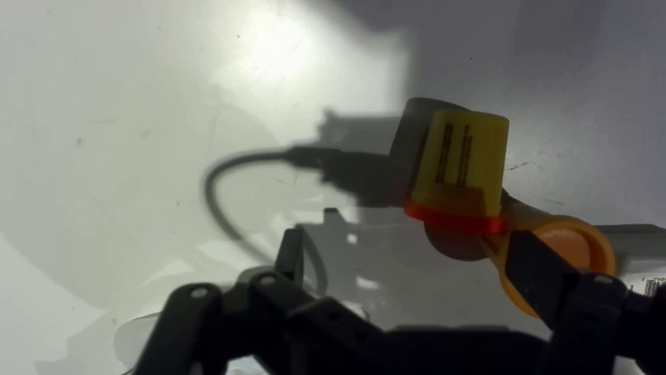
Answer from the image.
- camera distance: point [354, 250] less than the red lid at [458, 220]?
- nope
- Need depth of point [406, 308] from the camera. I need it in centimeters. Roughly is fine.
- 25 centimeters
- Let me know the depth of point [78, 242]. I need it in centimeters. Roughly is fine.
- 24 centimeters
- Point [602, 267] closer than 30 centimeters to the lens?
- yep
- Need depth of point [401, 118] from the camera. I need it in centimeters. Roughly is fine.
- 22 centimeters
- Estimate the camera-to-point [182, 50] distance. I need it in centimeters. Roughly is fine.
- 21 centimeters
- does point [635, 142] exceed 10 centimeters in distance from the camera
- yep
